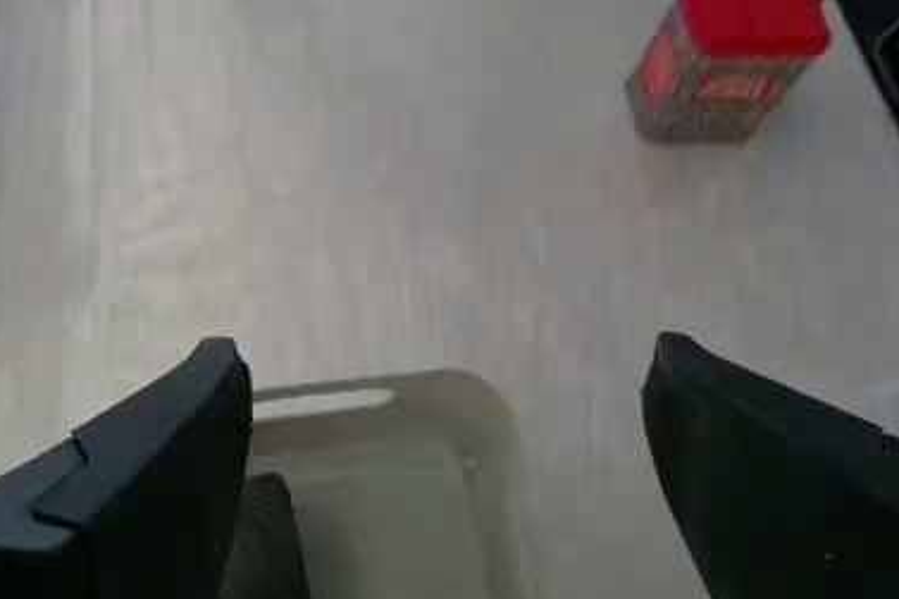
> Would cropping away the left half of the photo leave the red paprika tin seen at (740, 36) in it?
Yes.
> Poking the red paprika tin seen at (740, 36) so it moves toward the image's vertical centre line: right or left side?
Right.
